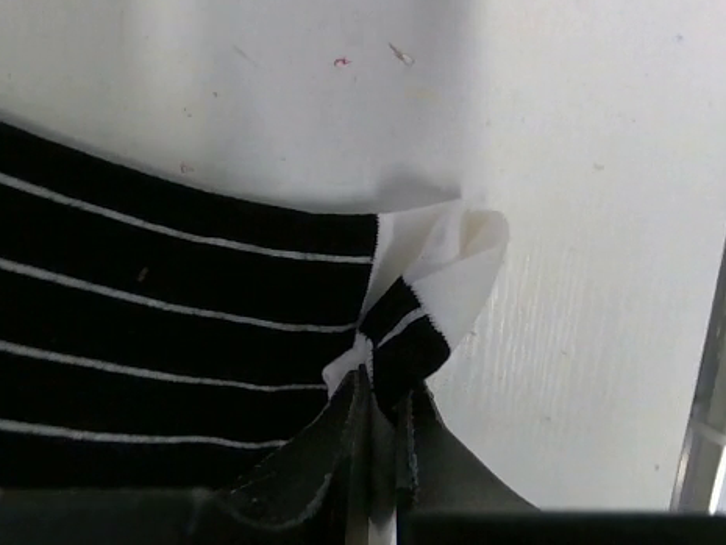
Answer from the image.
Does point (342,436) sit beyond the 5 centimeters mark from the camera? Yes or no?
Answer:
yes
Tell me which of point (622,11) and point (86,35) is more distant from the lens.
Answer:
point (622,11)
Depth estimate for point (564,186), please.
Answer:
16.4 centimeters
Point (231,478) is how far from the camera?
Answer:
14.5 centimeters
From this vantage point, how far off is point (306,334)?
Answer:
14.5 centimeters
